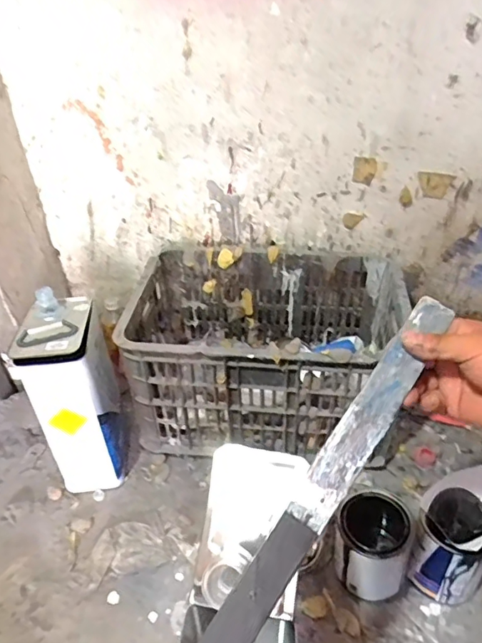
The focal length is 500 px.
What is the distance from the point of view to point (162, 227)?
109.8 cm

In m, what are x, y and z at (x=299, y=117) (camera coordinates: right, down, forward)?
(0.106, -0.370, 0.923)

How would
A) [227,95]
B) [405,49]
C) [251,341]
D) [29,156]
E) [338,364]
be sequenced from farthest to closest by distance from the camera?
[251,341] → [29,156] → [227,95] → [405,49] → [338,364]

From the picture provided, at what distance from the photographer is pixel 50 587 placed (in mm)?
773

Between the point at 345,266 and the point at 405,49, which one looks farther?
the point at 345,266

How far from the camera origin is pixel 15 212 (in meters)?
0.996

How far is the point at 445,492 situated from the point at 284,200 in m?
0.622

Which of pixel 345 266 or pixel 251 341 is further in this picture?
pixel 251 341

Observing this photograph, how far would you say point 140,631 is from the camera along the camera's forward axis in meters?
0.706

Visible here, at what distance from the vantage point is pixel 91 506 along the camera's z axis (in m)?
0.886

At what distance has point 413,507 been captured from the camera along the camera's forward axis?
86.5 cm

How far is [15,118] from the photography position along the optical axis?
0.982m

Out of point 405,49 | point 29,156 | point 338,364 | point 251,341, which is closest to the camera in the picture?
point 338,364

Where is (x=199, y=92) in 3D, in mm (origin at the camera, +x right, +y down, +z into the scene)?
(-74, -411, 920)

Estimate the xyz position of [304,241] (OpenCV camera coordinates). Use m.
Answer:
(0.138, -0.173, 1.089)

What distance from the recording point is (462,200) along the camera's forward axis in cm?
100.6

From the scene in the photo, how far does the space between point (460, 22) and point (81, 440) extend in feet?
2.994

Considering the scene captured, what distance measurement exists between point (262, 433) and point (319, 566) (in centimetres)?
23.8

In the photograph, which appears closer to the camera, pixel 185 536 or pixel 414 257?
pixel 185 536

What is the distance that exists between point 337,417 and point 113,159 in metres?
0.661

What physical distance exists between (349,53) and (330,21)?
0.058 meters

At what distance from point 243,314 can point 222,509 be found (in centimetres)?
65.5

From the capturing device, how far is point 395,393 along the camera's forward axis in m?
0.394
